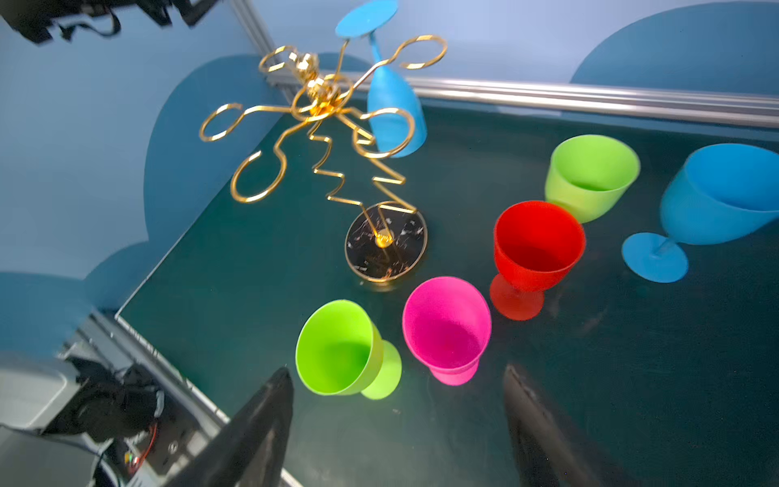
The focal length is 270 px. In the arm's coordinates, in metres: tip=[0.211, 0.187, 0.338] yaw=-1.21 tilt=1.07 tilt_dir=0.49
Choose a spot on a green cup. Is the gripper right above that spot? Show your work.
Green cup: pixel (596, 166)
Going straight down, the gripper lands at: (448, 407)
Gap right in the image: about 0.225 m
Gap up in the image: about 0.238 m
Image right, in the arm's axes = (cos(yaw), sin(yaw)) = (cos(-1.21), sin(-1.21)) = (0.353, -0.936)
Image up, in the arm's axes = (-sin(yaw), cos(yaw)) = (0.936, 0.353)
Move = gap right * image right + gap up * image up = 0.225 * (0.353, -0.936) + 0.238 * (0.936, 0.353) = (0.302, -0.127) m
New position = tip + move = (0.211, 0.187) + (0.302, -0.127) = (0.513, 0.060) m
Distance to move = sqrt(0.302^2 + (-0.127)^2) = 0.328 m
Lined up (within 0.02 m)? 0.328 >= 0.02, so no
